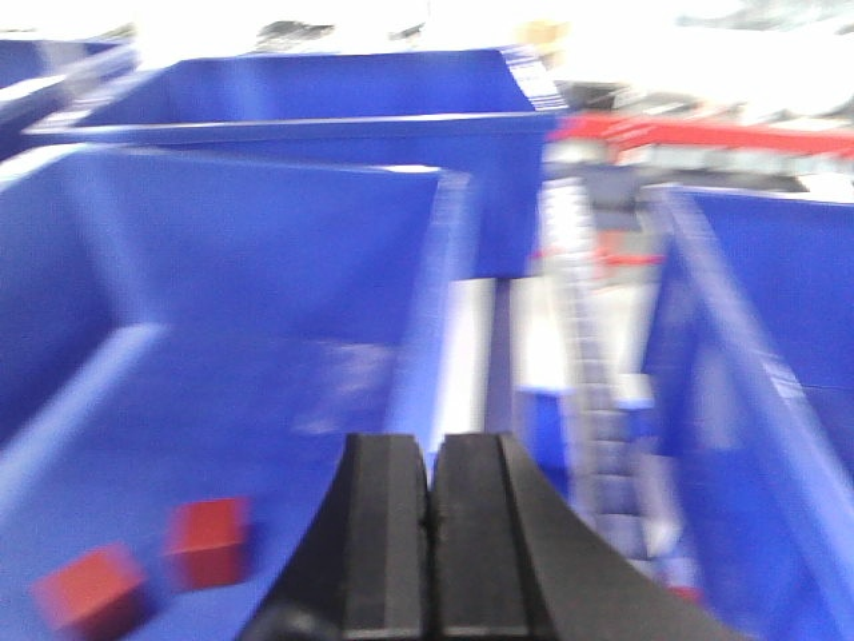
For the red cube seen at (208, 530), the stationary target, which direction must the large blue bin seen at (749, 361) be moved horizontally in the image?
left

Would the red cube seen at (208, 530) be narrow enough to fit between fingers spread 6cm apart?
yep

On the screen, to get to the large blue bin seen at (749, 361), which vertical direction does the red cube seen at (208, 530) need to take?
up

